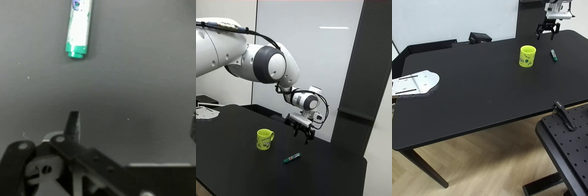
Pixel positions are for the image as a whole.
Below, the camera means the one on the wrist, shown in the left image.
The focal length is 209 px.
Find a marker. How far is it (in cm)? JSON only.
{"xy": [80, 28], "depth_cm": 19.1}
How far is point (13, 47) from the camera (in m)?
0.20
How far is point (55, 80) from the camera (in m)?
0.21
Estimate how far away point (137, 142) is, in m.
0.23
